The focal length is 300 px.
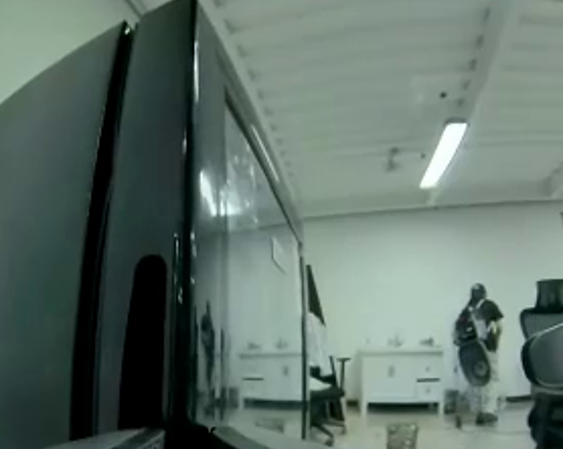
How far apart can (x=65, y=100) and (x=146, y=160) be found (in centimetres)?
7.3

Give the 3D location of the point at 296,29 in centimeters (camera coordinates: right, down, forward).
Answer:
(18.1, -144.2, 221.1)

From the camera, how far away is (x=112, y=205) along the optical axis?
0.110 meters

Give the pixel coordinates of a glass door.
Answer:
(11,308)

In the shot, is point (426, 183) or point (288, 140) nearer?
point (288, 140)

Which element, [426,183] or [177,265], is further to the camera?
[426,183]

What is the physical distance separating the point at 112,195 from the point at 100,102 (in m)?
0.054

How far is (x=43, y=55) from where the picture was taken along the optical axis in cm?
80.6

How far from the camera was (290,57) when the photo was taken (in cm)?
245.9

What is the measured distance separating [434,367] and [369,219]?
2.198 m

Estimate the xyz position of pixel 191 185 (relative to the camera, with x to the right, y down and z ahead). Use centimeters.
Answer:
(-3.3, -1.6, 11.2)

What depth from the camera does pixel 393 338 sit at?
12.966ft

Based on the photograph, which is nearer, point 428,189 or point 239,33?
point 239,33

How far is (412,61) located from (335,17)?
2.594ft

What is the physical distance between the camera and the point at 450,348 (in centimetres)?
382.4

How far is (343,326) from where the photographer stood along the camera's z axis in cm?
405.7

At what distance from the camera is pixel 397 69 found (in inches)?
102.92

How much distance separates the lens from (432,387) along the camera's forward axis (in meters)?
3.624
